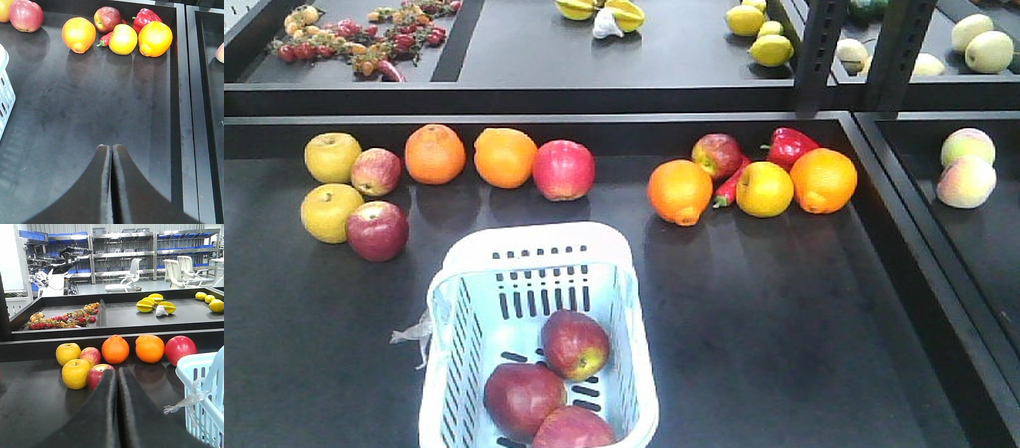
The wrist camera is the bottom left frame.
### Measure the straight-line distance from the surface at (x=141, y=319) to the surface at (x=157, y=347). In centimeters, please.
49.6

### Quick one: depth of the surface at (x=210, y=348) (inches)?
33.1

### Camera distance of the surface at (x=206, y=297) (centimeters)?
141.8

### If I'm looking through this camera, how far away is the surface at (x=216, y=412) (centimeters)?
30.7

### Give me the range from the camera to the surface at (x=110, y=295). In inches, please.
61.4

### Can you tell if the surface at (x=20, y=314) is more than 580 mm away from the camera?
Yes

